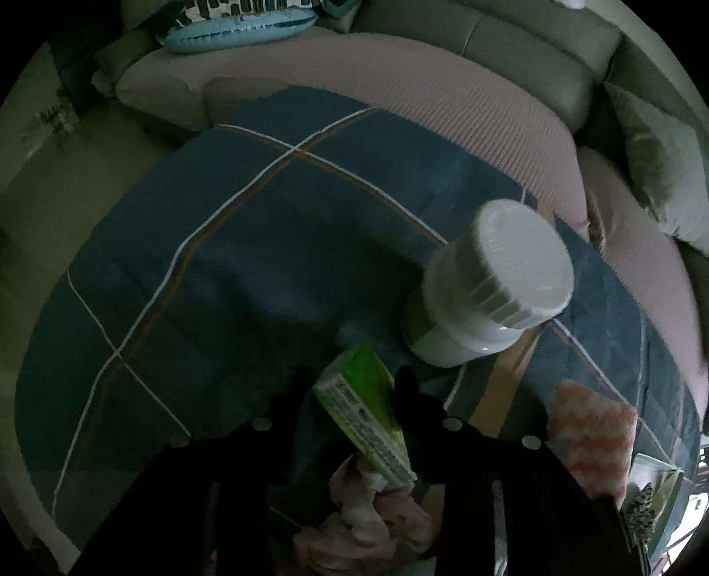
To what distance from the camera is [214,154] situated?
0.20 meters

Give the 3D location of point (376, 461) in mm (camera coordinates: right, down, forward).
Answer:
(10, 70, 108)

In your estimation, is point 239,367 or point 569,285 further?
point 239,367

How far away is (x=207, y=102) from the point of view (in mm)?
409

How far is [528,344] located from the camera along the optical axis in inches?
6.66

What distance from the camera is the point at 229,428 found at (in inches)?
5.27

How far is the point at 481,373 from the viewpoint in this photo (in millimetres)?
161

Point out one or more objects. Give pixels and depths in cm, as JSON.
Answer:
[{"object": "crumpled pink cloth", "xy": [371, 519], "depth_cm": 10.4}, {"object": "green tissue pack", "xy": [363, 415], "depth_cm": 10.3}, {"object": "green label", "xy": [422, 330], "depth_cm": 13.6}]

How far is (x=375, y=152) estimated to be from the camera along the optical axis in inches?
8.79

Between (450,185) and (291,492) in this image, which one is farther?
(450,185)

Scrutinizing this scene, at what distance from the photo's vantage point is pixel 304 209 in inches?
7.36

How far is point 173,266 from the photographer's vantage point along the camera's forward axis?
161 millimetres

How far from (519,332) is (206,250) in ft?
0.63

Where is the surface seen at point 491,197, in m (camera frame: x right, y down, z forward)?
(0.132, -0.102, 0.222)

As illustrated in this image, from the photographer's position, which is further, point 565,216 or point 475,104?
point 475,104

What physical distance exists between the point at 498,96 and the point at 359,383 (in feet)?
1.93

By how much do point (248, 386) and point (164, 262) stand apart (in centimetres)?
11.1

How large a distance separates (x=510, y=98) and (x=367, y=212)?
524 mm
